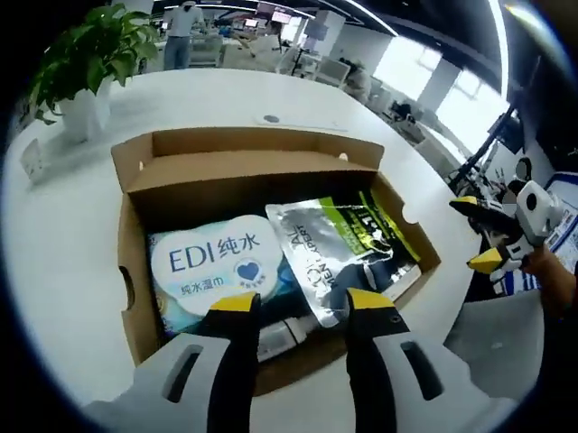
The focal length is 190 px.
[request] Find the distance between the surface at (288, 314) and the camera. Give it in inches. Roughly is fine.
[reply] I'd say 6 in.
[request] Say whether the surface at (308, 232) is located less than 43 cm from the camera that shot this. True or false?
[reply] true
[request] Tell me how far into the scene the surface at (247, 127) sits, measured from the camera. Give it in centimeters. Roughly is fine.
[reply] About 28 cm from the camera.
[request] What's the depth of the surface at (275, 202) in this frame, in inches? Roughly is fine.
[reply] Depth: 8 in.
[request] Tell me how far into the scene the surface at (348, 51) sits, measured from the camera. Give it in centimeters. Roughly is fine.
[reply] Looks like 426 cm.
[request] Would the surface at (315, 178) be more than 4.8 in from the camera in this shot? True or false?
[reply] true
